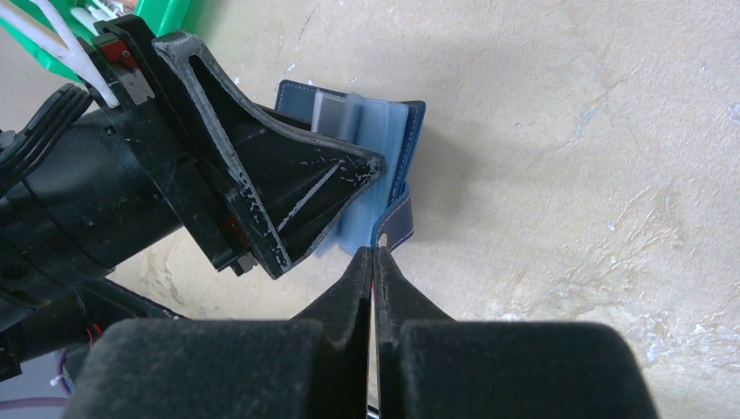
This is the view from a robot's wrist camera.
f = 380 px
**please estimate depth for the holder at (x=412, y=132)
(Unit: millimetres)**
198 millimetres

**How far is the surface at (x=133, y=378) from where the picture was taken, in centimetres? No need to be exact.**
3 centimetres

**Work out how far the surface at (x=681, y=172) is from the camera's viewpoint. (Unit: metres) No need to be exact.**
0.20 metres

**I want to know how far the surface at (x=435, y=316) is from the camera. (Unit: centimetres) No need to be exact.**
8 centimetres

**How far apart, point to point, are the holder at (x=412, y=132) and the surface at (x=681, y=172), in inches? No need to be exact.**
6 inches

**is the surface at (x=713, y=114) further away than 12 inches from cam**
no

